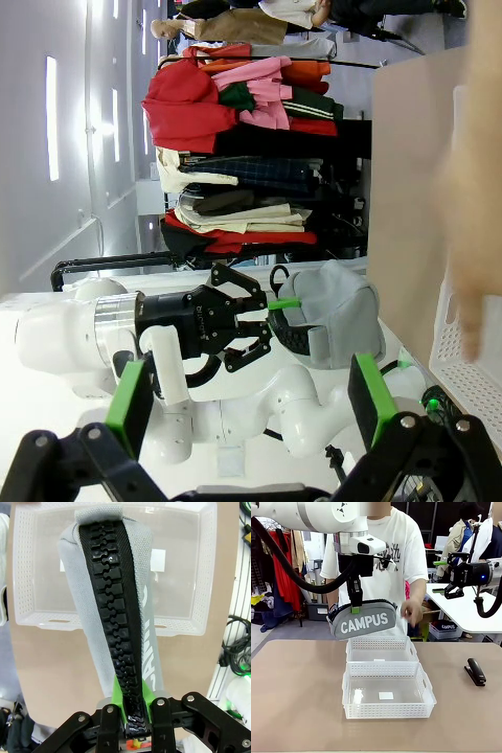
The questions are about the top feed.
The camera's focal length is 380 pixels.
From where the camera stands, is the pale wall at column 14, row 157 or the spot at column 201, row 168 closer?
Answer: spot at column 201, row 168
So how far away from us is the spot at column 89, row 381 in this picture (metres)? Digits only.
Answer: 0.43
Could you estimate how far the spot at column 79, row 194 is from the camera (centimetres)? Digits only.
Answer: 340
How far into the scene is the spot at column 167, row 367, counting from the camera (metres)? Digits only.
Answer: 0.33
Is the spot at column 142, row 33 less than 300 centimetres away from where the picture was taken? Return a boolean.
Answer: false
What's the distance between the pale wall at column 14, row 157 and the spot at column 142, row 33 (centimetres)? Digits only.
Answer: 418
